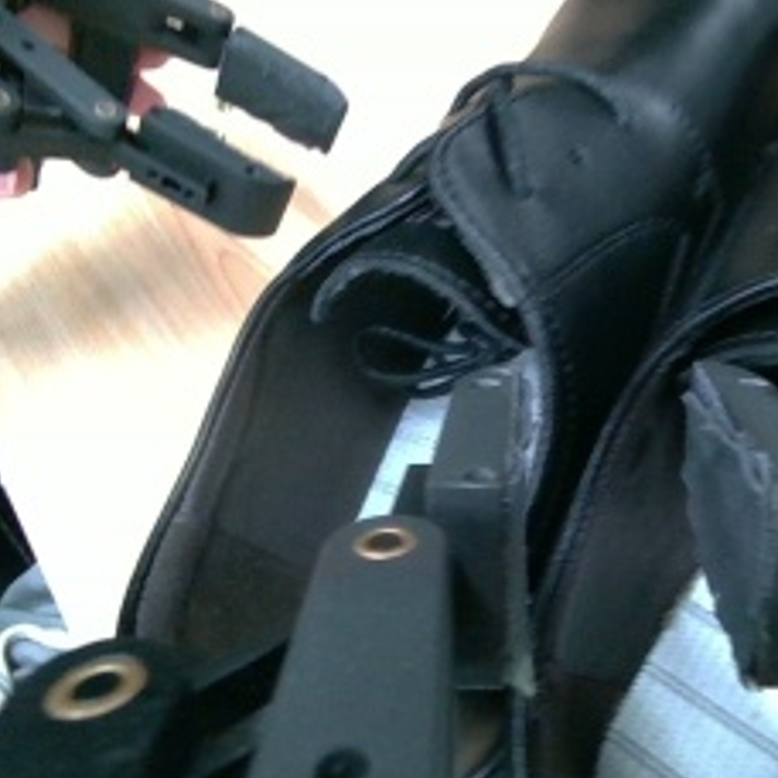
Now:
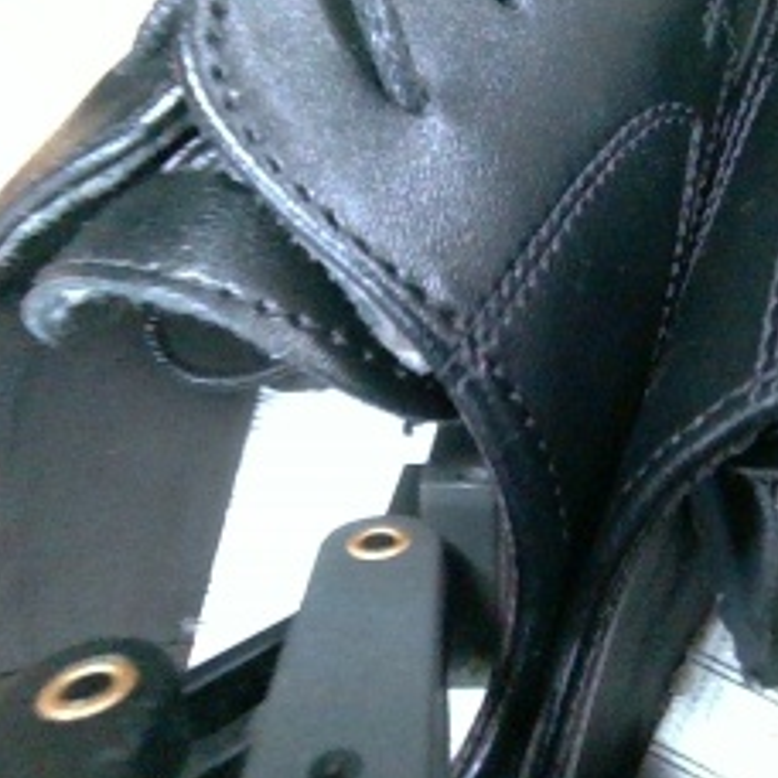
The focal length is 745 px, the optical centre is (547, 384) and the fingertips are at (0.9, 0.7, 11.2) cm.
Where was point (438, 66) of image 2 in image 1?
[538, 181]
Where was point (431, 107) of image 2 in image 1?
[532, 197]
